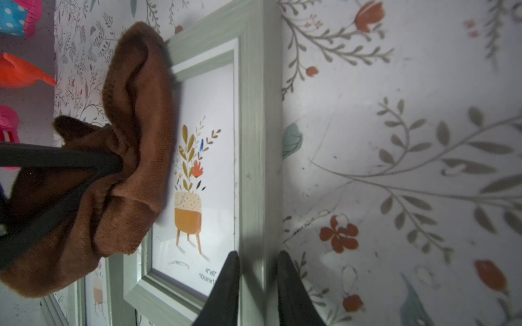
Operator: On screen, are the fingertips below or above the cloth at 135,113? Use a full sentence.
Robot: In the picture, the fingertips are below the cloth at 135,113.
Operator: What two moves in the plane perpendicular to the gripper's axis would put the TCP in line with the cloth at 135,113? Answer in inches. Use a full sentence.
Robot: Aligning the claw with the cloth at 135,113 in the end effector's frame takes 3.6in left and 2.2in up.
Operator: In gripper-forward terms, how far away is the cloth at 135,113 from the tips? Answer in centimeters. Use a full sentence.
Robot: The along-axis distance from the fingertips to the cloth at 135,113 works out to 7.2cm.
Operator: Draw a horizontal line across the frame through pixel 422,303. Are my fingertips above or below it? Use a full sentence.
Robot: The fingertips appear above pixel 422,303 in the frame.
